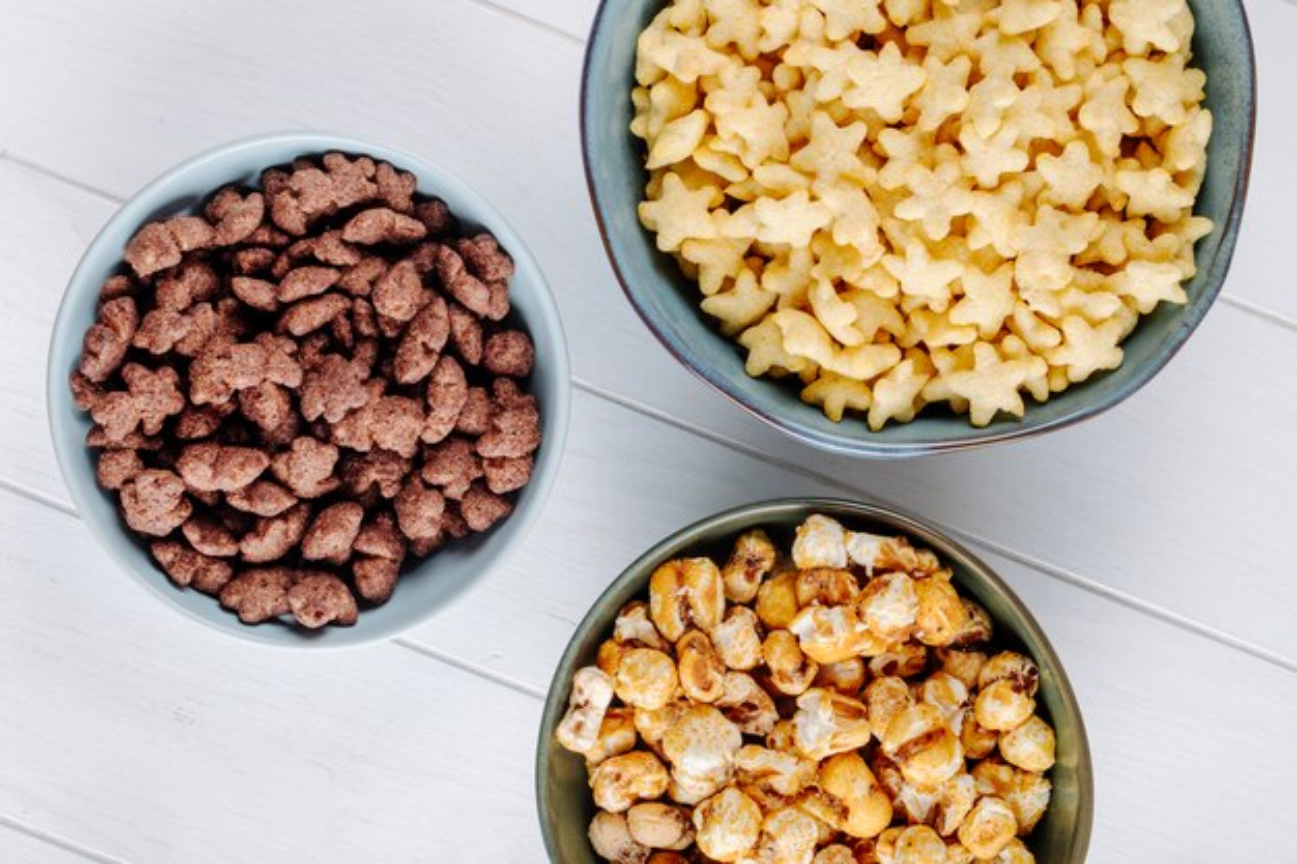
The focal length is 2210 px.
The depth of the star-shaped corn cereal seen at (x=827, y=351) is 0.524 metres.
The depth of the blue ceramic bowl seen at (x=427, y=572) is 0.563 metres.
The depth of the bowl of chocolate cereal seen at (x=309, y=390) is 0.541 metres.
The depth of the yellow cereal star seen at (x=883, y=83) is 0.517 metres.
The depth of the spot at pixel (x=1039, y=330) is 0.525 metres.
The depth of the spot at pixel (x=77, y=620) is 0.610 metres.
